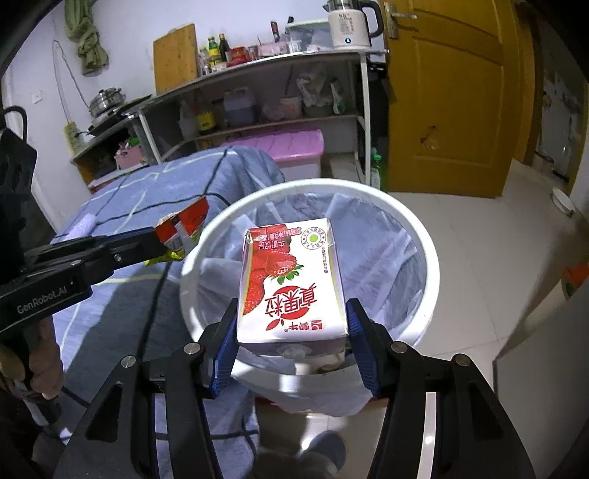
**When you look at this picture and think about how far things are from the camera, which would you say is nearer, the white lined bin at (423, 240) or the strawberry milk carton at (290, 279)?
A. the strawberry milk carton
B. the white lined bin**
A

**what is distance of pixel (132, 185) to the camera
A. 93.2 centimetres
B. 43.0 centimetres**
B

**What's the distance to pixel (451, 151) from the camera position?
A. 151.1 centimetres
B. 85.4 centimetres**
B

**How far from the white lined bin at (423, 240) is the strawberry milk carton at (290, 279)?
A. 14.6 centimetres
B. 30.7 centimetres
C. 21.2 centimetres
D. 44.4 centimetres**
A

